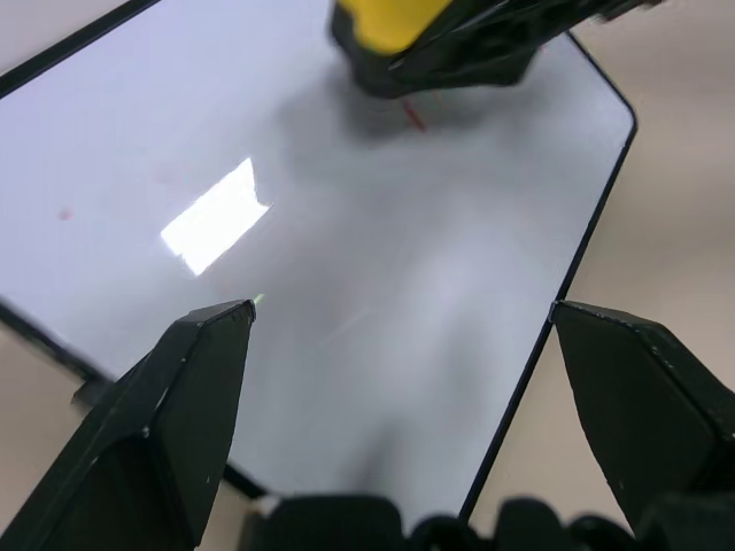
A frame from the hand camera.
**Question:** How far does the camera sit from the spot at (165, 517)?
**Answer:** approx. 6.5 cm

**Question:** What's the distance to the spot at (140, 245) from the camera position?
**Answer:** approx. 13.4 cm

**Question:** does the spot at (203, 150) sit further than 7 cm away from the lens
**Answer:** yes

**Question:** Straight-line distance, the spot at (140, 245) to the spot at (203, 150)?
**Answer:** approx. 3.8 cm

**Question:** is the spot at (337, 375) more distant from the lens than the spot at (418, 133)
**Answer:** no

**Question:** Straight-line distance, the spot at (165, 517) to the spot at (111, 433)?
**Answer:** approx. 1.7 cm

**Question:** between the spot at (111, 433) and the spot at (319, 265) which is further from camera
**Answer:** the spot at (319, 265)

